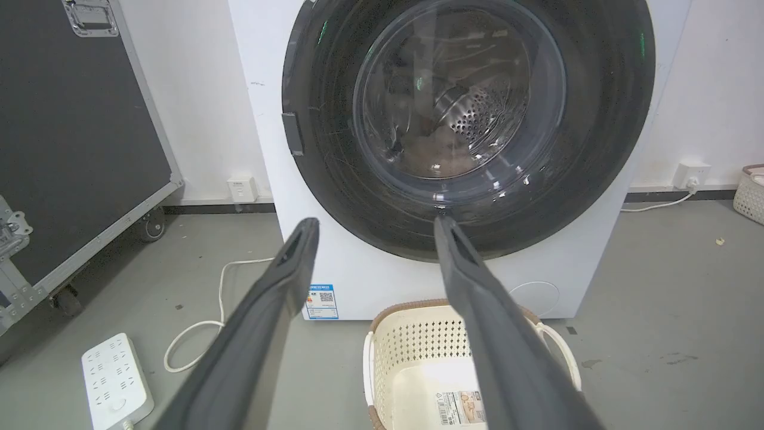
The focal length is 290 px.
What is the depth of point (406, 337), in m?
0.568
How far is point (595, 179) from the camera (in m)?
0.422
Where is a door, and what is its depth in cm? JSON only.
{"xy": [334, 180], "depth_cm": 46.4}
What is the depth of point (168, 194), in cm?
106.2
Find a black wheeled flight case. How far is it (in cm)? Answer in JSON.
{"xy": [72, 137], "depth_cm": 71.0}
